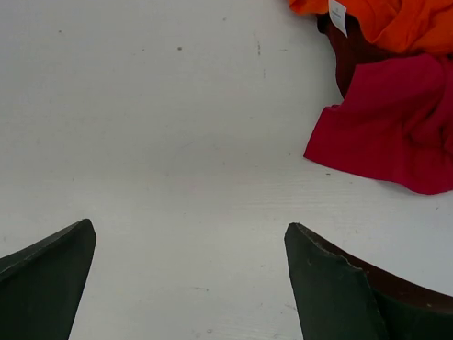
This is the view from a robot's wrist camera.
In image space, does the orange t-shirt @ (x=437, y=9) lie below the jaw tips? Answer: no
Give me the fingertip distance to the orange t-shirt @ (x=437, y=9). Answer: 36.1 centimeters
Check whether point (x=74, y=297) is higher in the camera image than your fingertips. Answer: no
